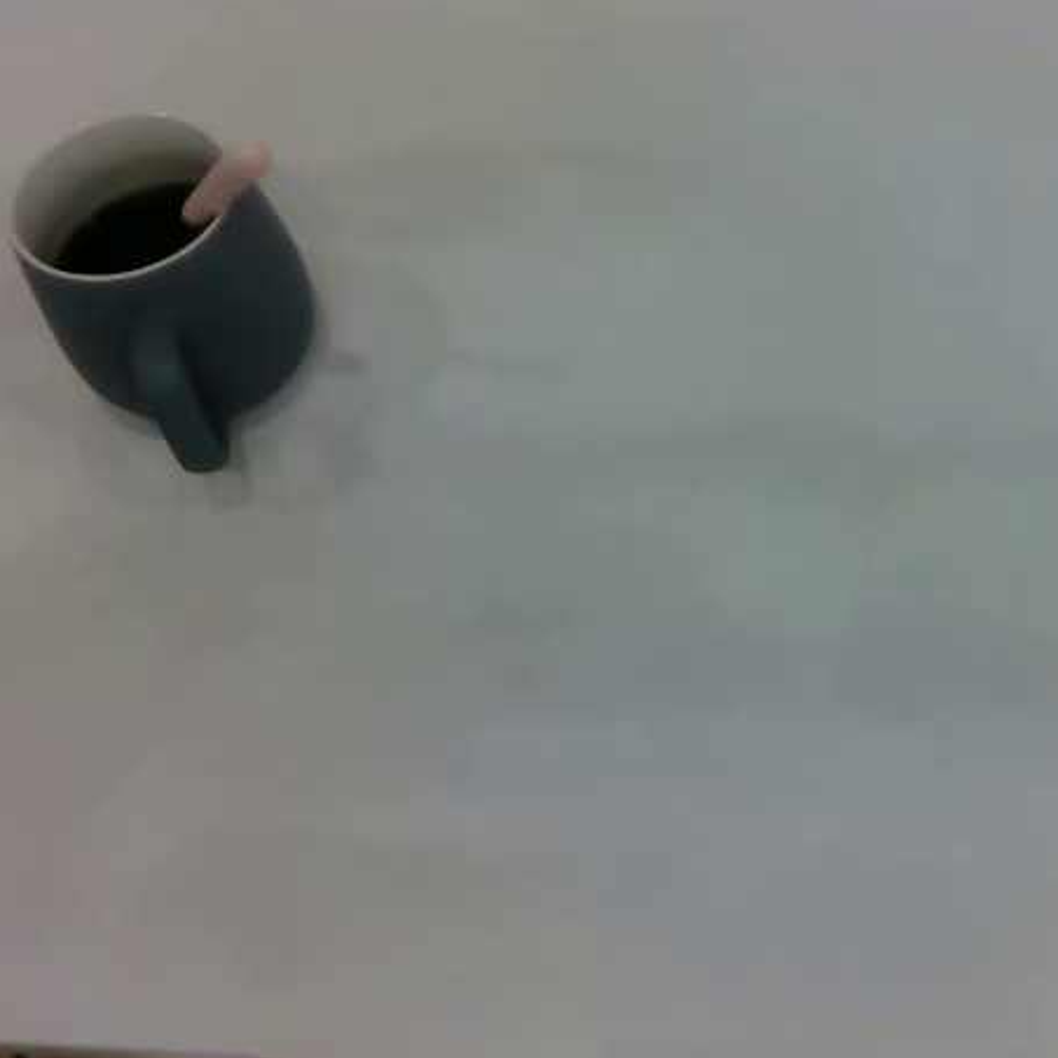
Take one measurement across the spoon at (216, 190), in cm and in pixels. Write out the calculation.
Actual size ≈ 3.9 cm
Edges: (186, 221), (262, 145)
Size in pixels = sqrt((262 - 186)^2 + (221 - 145)^2) = 107 px
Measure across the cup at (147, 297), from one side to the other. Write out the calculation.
Actual size ≈ 9.9 cm
Edges: (77, 368), (259, 186)
Size in pixels = sqrt((259 - 77)^2 + (368 - 186)^2) = 257 px
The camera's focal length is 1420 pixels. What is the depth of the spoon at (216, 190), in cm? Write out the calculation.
Depth = focal length * actual size / size in pixels = 1420 * 3.9 / 107 = 51.8 cm
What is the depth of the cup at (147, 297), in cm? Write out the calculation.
Depth = focal length * actual size / size in pixels = 1420 * 9.9 / 257 = 54.7 cm
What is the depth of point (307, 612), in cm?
51.7
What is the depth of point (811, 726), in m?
0.50
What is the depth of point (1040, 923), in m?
0.47
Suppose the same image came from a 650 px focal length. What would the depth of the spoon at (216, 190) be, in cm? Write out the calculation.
Depth = focal length * actual size / size in pixels = 650 * 3.9 / 107 = 23.7 cm
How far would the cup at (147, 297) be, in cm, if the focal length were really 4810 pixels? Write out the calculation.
Depth = focal length * actual size / size in pixels = 4810 * 9.9 / 257 = 185.3 cm
